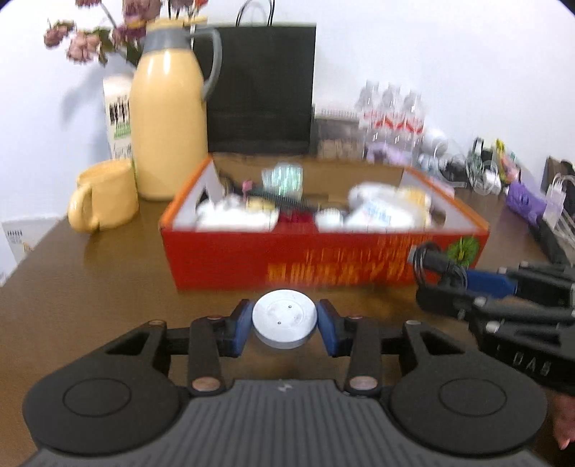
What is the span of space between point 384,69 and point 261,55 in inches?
13.26

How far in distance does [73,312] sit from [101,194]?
0.607 feet

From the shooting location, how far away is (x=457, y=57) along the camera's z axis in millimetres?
532

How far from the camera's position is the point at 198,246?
8.42 inches

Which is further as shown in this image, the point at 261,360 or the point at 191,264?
the point at 191,264

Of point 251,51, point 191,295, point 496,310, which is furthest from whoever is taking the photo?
point 251,51

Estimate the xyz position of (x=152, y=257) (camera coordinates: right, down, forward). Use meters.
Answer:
(-0.157, 0.021, 0.289)

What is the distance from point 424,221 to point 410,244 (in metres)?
0.060

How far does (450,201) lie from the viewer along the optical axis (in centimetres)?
30.7

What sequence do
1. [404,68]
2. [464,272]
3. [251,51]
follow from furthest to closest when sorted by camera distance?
[404,68], [251,51], [464,272]

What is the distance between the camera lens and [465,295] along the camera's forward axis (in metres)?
0.141

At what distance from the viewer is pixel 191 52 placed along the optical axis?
0.351 m

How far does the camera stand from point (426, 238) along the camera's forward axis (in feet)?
0.741

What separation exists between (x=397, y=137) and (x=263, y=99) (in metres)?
0.358

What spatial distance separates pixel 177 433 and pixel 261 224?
8.95 inches

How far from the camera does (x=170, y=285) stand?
25.1 centimetres

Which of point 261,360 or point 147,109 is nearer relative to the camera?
point 261,360

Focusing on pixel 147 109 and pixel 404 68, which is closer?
pixel 147 109

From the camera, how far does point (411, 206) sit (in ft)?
0.864

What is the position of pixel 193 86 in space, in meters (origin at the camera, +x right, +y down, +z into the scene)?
(-0.149, -0.249, 0.365)

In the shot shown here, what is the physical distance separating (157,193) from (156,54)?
0.241 meters

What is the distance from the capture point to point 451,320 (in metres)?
0.219

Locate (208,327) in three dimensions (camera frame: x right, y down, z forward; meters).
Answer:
(-0.029, 0.033, 0.093)
